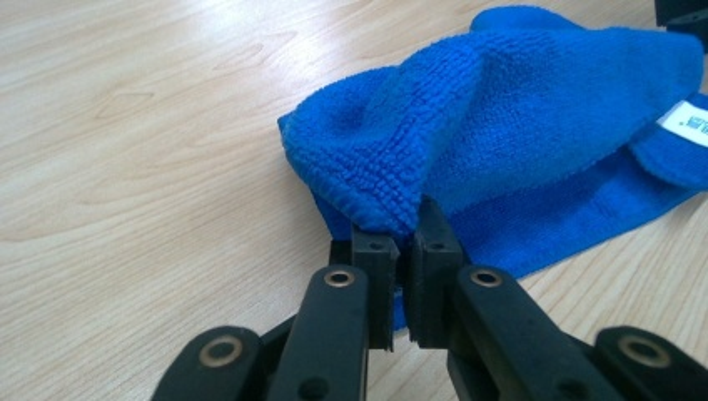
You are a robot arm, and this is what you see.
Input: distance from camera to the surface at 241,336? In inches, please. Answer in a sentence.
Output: The surface at 241,336 is at a depth of 2.4 inches.
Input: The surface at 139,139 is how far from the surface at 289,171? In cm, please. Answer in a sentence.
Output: The vector from the surface at 289,171 to the surface at 139,139 has a length of 8.1 centimeters.
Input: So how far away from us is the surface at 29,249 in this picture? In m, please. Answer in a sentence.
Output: Looking through the camera, the surface at 29,249 is about 0.149 meters away.
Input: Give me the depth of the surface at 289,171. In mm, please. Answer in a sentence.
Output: The distance between the lens and the surface at 289,171 is 177 millimeters.
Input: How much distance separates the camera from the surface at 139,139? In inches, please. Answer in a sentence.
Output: In camera coordinates, the surface at 139,139 has a depth of 7.3 inches.
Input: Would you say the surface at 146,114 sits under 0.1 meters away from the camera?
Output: no
